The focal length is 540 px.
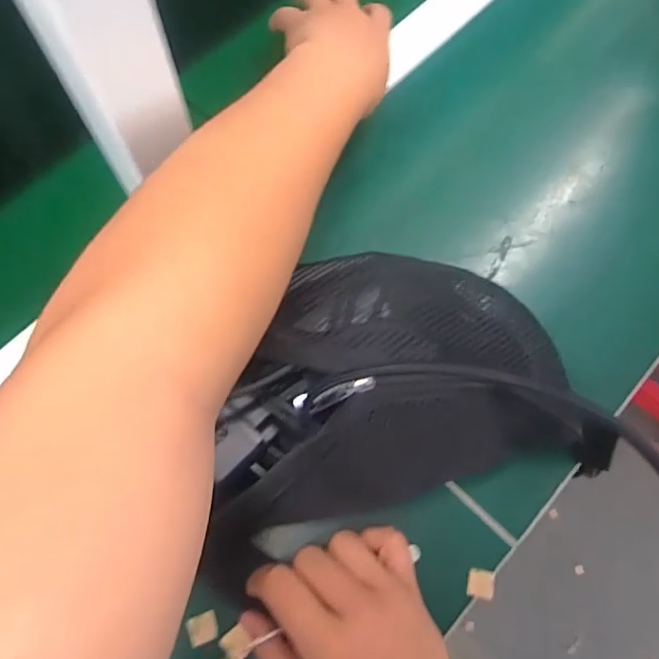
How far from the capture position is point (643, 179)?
48.1 cm

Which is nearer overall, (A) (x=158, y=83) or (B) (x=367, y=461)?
(A) (x=158, y=83)

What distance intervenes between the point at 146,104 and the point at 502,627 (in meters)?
1.08

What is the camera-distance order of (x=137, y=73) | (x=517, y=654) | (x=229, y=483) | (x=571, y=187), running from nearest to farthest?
(x=137, y=73)
(x=229, y=483)
(x=571, y=187)
(x=517, y=654)

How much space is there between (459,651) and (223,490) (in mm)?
934

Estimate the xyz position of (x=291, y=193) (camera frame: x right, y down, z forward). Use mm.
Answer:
(-19, -67, 267)

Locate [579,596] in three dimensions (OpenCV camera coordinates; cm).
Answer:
(48.0, 51.3, 104.6)

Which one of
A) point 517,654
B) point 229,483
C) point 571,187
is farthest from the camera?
point 517,654

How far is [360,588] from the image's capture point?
0.975 feet

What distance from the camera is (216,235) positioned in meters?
0.21

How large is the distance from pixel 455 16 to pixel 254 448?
436 mm

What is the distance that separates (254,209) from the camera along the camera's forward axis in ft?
0.77

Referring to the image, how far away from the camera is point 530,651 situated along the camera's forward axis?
3.312 ft

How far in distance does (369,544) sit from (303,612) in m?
0.06

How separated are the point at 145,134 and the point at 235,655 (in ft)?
0.92

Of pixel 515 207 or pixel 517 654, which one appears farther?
pixel 517 654

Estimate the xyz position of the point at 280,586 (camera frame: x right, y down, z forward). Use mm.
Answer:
(-26, 138, 292)

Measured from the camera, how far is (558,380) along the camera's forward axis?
34.1 centimetres

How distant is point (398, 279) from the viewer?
0.34 meters

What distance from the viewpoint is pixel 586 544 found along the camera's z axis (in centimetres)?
108.0

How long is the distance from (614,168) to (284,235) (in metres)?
0.39

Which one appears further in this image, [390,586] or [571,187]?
[571,187]

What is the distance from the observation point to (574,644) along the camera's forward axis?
3.284 ft
